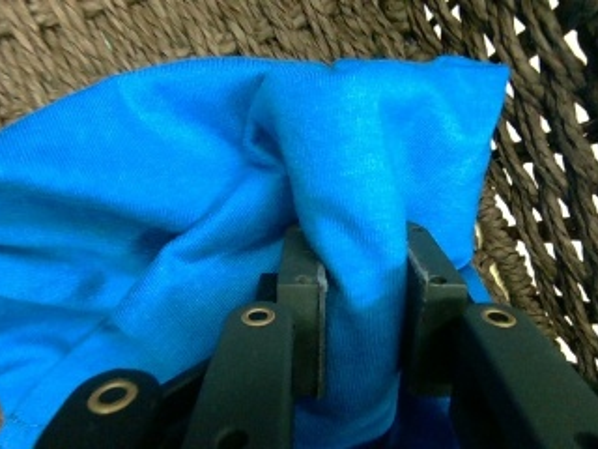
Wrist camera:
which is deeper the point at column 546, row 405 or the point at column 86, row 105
The point at column 86, row 105.

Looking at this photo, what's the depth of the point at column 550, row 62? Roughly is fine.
9 centimeters.

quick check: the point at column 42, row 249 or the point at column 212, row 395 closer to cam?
The point at column 212, row 395.

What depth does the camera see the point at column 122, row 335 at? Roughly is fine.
10 centimeters.

